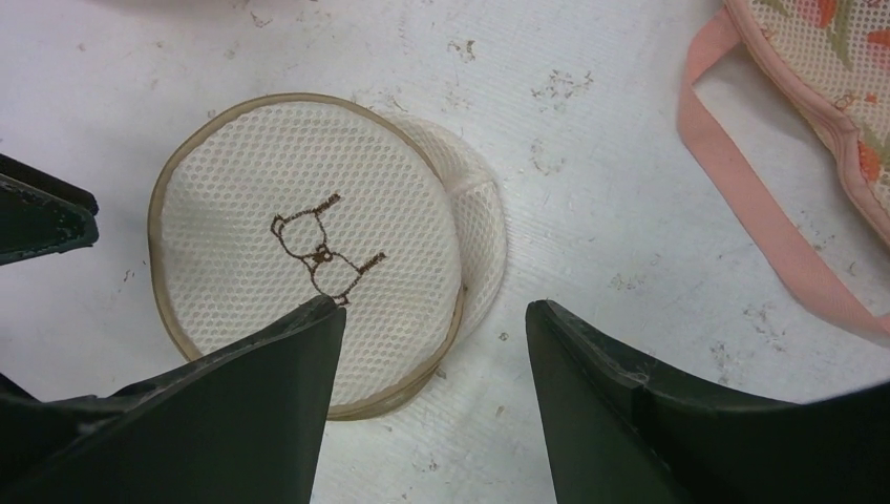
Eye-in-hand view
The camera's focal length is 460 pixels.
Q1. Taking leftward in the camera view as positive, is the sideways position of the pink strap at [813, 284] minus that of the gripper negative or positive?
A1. Negative.

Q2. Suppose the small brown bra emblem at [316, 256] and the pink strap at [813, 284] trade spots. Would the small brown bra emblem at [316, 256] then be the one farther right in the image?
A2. Yes.

